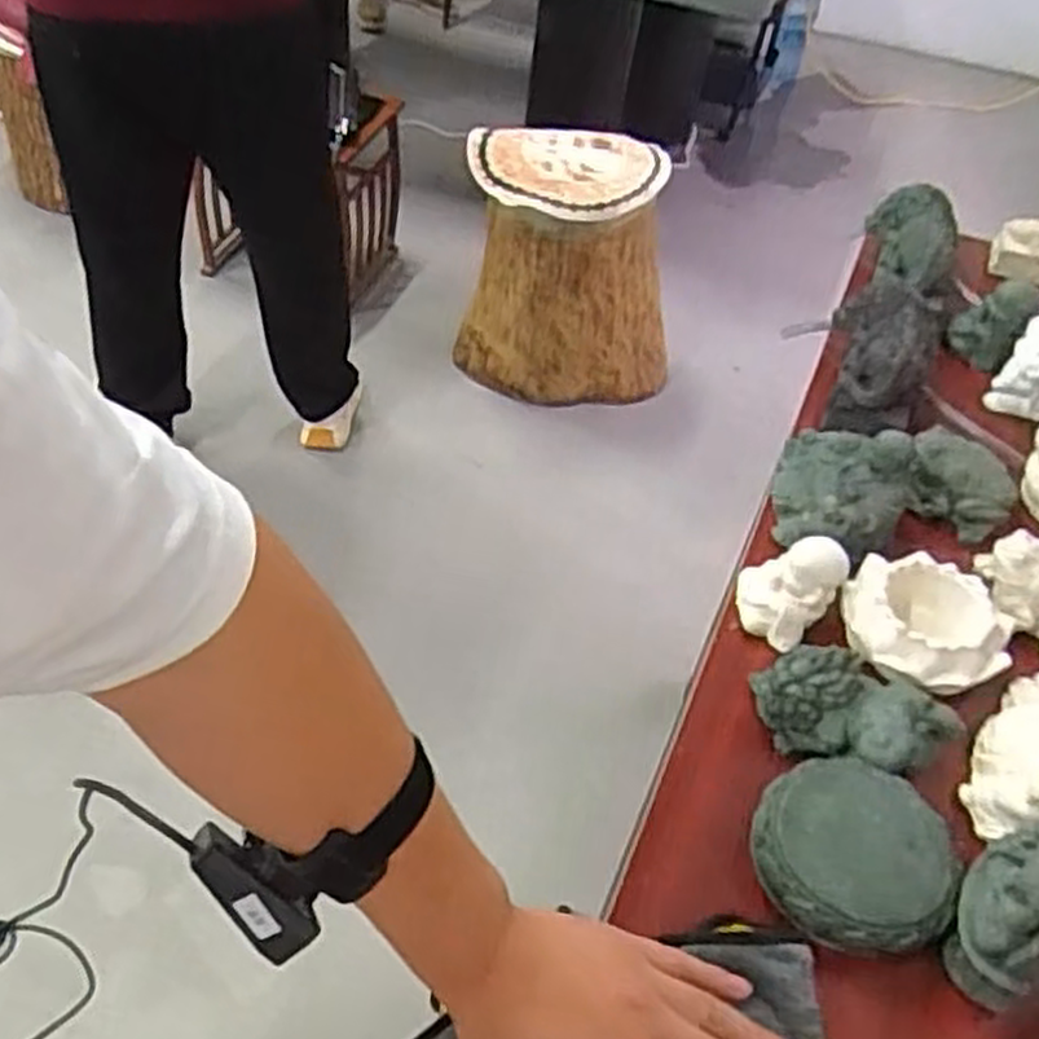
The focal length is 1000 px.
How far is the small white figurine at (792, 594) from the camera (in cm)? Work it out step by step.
Endpoints: (829, 537), (747, 634)
Actual size ~ 8.9 cm
Apparent size = sqrt((829 - 747)**2 + (634 - 537)**2) = 127 px
Distance from the camera = focal length * actual size / apparent size = 1000 * 8.9 / 127 = 70.1 cm
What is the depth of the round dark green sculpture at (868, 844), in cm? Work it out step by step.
Endpoints: (750, 856), (959, 857)
Actual size ~ 12.2 cm
Apparent size = sqrt((959 - 750)**2 + (857 - 856)**2) = 209 px
Distance from the camera = focal length * actual size / apparent size = 1000 * 12.2 / 209 = 58.4 cm
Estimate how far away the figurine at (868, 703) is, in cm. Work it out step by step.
Endpoints: (750, 691), (963, 724)
Actual size ~ 13.8 cm
Apparent size = sqrt((963 - 750)**2 + (724 - 691)**2) = 216 px
Distance from the camera = focal length * actual size / apparent size = 1000 * 13.8 / 216 = 63.9 cm
